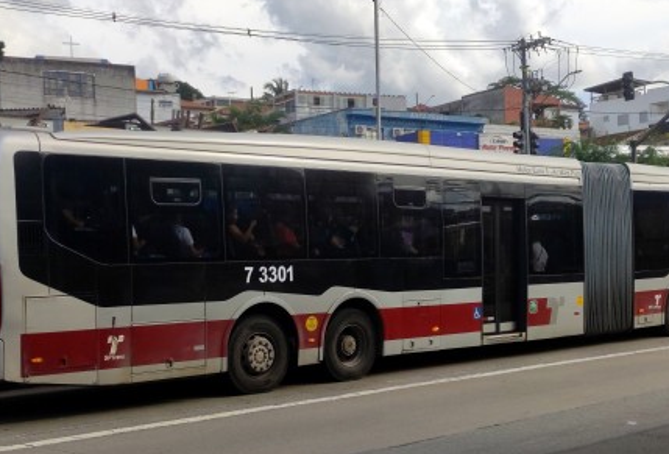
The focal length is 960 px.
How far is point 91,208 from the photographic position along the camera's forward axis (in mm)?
10436

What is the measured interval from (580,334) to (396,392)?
5716mm

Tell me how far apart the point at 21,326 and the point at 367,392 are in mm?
4437

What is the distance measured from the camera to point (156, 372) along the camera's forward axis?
35.4 ft

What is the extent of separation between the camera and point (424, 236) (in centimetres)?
1390

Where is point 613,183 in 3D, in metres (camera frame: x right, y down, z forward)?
(5.04, -0.79, 17.18)

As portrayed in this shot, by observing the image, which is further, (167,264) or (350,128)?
(350,128)

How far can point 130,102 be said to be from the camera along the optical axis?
60.1 metres

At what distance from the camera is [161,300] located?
1090 cm

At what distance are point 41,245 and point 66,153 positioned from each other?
3.37ft

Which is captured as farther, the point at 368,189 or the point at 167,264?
the point at 368,189

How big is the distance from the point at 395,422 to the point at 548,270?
6510mm

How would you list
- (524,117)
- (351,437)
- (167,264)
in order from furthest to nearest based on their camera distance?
1. (524,117)
2. (167,264)
3. (351,437)

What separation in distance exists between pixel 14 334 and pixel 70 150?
6.67 ft

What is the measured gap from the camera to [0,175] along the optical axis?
9.78 metres

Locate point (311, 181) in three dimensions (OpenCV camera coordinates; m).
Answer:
(-0.30, -0.59, 12.57)

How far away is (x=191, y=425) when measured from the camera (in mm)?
10068

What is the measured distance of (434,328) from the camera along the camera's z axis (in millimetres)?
13906

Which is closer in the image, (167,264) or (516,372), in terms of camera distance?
(167,264)

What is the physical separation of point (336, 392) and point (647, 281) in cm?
814

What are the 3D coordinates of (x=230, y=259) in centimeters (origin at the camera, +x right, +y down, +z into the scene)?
(-126, 40, 1158)

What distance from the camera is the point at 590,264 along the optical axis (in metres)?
16.5

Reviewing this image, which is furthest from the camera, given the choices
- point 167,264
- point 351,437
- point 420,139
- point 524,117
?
point 420,139
